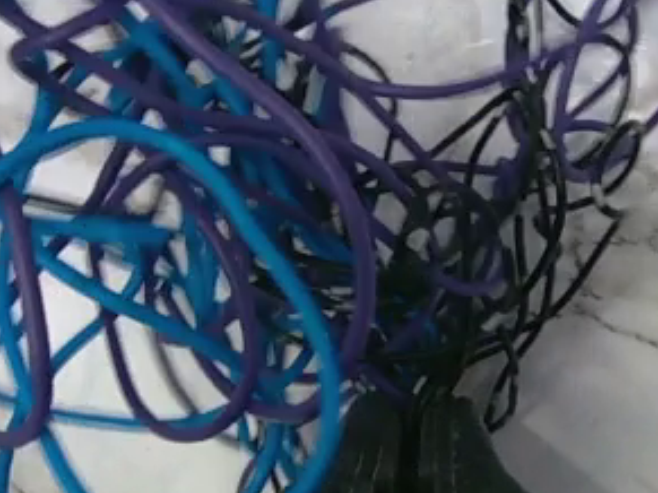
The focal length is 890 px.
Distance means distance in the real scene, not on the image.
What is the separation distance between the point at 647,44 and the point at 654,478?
75mm

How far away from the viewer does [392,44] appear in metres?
0.18

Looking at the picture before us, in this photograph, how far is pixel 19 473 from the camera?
0.21 m

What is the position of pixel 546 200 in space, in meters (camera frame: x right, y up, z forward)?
(0.038, 0.008, 0.153)

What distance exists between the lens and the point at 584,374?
14.9 centimetres

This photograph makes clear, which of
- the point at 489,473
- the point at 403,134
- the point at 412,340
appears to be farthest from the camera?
the point at 403,134

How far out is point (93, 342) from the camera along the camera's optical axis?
0.674 feet

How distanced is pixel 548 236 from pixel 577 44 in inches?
1.34

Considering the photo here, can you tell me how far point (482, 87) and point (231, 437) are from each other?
0.09m

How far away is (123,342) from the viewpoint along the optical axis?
0.20 metres

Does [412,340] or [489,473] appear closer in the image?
[489,473]

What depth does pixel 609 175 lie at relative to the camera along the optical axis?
0.15m

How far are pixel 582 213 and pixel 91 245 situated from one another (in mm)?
102

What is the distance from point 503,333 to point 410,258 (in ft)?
0.07

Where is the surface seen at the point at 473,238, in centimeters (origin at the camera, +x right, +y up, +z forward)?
(2.5, 0.1, 15.1)

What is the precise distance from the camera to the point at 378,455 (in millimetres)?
110

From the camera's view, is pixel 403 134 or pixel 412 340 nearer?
pixel 412 340

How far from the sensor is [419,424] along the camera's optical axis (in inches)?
4.92

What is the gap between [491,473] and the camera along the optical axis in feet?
0.33

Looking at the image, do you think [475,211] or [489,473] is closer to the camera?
[489,473]

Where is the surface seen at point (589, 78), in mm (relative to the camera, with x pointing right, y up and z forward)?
(46, 30, 155)

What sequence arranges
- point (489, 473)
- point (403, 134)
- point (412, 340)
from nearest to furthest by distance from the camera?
point (489, 473)
point (412, 340)
point (403, 134)
